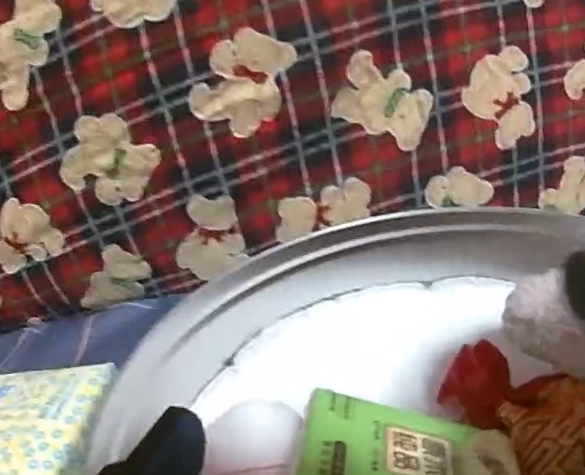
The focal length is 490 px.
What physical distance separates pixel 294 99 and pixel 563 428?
0.878ft

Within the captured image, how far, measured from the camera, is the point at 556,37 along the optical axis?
31.1cm

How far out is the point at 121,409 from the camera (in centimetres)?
17.9

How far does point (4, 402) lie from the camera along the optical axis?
20.9 cm

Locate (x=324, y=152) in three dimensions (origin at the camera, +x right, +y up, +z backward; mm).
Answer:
(22, 62, -349)

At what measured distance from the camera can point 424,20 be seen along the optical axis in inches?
12.24

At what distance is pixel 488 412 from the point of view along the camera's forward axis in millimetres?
167

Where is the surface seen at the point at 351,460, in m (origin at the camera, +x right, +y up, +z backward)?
(0.014, -0.059, -0.118)

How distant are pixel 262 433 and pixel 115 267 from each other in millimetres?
258

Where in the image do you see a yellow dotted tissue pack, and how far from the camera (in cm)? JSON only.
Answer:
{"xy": [14, 446], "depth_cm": 17.6}

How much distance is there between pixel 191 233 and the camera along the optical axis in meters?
0.368

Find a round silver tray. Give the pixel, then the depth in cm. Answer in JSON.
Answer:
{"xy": [339, 248], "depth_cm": 28.6}

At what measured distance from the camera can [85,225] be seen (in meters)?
0.354

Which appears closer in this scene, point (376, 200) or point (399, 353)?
point (399, 353)

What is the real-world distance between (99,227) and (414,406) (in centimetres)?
26.7

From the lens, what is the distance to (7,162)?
32.5 cm

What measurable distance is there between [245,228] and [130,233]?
9.1cm

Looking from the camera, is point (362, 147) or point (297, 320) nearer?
point (297, 320)

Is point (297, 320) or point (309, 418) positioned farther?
point (297, 320)
